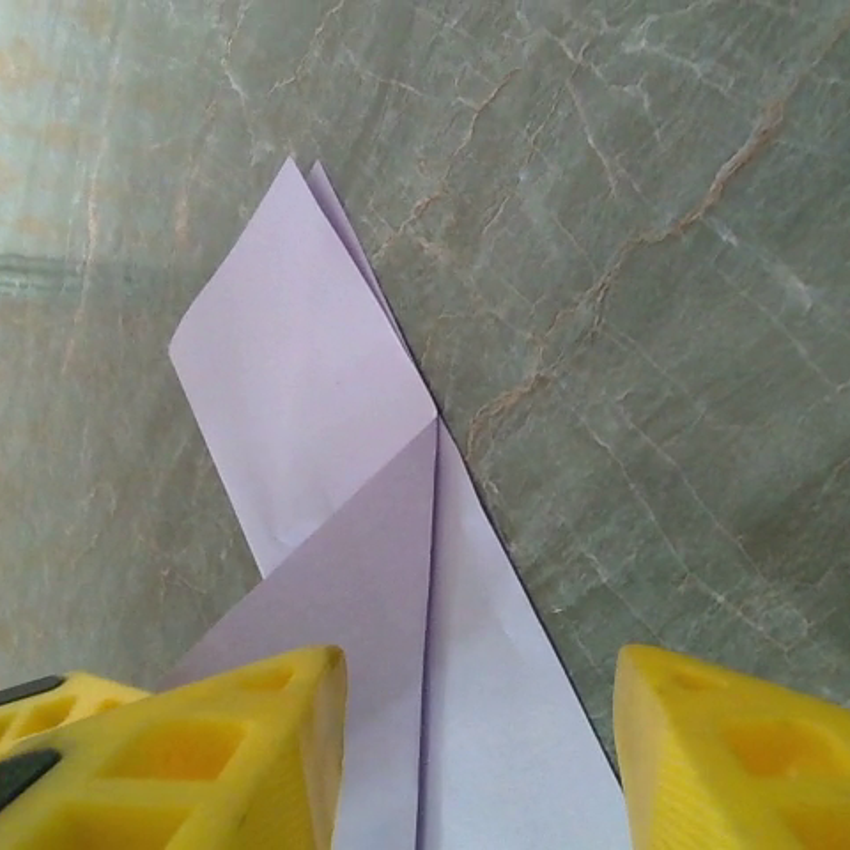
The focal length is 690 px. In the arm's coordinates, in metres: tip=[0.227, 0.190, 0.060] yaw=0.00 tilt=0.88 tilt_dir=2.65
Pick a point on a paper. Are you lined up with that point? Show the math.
Paper: at (475, 751)
Where the gripper would land if lowered vertically: (672, 598)
Offset right in the picture ≈ -0.050 m
Offset up in the picture ≈ -0.050 m
Picture right, in the arm's axes = (cos(yaw), sin(yaw)) = (cos(0.00), sin(0.00)) = (1.000, 0.000)
Picture up, in the arm's axes = (-sin(yaw), cos(yaw)) = (0.000, 1.000)
Move = offset right × picture right + offset up × picture up = -0.050 × (1.000, 0.000) + (-0.050) × (0.000, 1.000) = (-0.050, -0.050) m
New position = tip + move = (0.227, 0.190) + (-0.050, -0.050) = (0.177, 0.140) m
Distance to move = √((-0.050)² + (-0.050)²) = 0.071 m
Lined up (within 0.02 m)? 0.071 ≥ 0.02, so no
